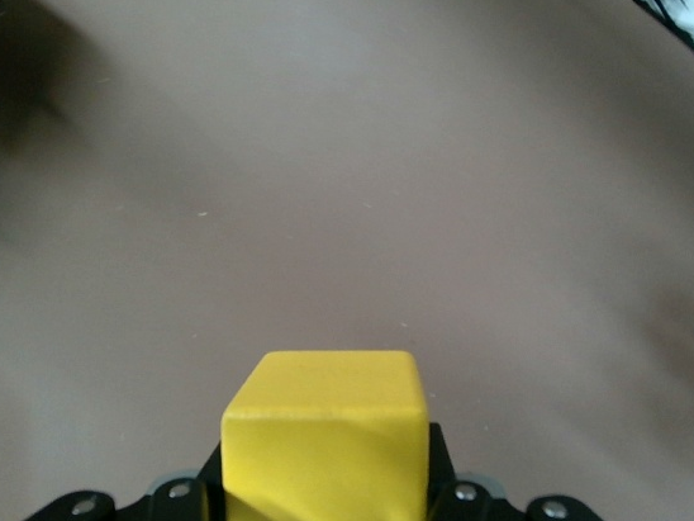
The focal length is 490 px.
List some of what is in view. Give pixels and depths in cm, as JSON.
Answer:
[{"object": "block", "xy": [323, 453], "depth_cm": 12.8}, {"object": "brown table", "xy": [381, 180], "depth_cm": 54.0}]

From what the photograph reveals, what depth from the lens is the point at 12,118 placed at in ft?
1.965

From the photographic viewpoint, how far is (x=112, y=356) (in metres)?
0.618

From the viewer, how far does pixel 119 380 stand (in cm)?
62.1

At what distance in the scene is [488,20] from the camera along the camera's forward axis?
502 millimetres

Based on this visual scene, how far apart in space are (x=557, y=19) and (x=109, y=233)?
55.2 cm

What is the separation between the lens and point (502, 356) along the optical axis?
54.2cm

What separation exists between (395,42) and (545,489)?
531 millimetres

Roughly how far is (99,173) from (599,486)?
687 mm

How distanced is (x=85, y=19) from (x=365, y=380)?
1.976 feet

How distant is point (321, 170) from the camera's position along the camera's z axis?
54.9 centimetres

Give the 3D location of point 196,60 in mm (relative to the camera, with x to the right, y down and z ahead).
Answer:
(-166, -222, 556)

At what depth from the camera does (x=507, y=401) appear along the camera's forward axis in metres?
0.547

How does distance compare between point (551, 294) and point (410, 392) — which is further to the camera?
point (551, 294)

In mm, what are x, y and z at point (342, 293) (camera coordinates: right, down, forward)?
(-4, 38, 562)

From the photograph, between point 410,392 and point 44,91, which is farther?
point 44,91

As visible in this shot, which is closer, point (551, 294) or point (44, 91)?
point (551, 294)

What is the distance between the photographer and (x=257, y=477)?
0.422 feet
